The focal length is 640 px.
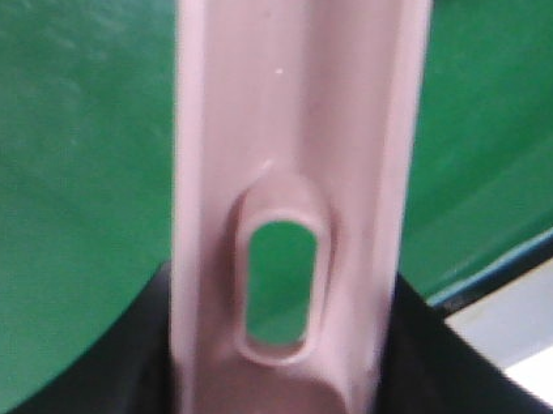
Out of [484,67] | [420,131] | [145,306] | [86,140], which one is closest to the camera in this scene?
[145,306]

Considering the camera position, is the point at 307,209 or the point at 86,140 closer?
the point at 307,209

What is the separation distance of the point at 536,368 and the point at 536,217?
5.2cm

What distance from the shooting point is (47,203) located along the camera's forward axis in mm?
257

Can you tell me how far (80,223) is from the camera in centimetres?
26.4

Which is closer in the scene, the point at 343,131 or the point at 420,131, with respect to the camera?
the point at 343,131

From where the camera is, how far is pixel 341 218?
0.11 metres

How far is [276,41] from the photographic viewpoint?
0.10 metres

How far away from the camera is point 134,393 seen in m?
0.08

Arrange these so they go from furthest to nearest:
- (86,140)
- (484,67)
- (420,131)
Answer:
(86,140), (420,131), (484,67)

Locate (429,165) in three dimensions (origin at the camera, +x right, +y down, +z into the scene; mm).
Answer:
(52, -14, 220)

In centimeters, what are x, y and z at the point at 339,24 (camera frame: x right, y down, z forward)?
(1.0, -3.0, 10.2)

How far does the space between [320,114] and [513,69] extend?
106 mm

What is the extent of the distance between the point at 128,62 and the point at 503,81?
0.12 meters

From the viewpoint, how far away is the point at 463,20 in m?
0.18

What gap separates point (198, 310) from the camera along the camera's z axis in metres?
0.10

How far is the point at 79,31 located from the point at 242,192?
11.6 cm

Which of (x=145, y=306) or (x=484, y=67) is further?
(x=484, y=67)

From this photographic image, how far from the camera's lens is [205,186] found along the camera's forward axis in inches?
3.99

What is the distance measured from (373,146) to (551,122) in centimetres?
12.3

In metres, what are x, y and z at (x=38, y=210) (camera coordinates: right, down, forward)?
(-0.095, 0.001, 0.261)

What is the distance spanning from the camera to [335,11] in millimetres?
102

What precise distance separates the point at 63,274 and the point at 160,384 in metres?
0.21
